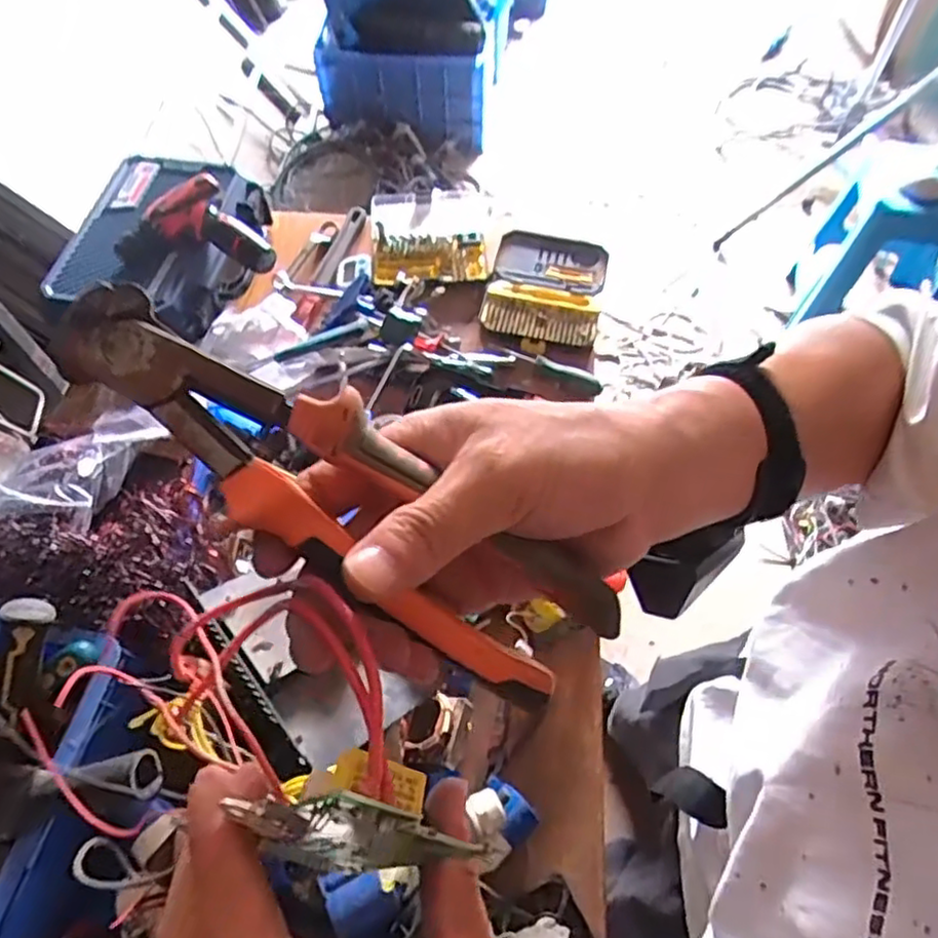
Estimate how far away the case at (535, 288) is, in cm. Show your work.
Endpoints: (485, 289), (600, 310)
Real size ≈ 19.8 cm
Size in the image = √((600 - 485)² + (310 - 289)²) = 117 px
Focal length ≈ 670 px
Depth = focal length × real size / size in the image = 670 × 19.8 / 117 = 113.4 cm
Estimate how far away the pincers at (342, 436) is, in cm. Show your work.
Endpoints: (82, 295), (609, 638)
Real size ≈ 19.9 cm
Size in the image = √((609 - 82)² + (638 - 295)²) = 629 px
Depth = focal length × real size / size in the image = 670 × 19.9 / 629 = 21.2 cm
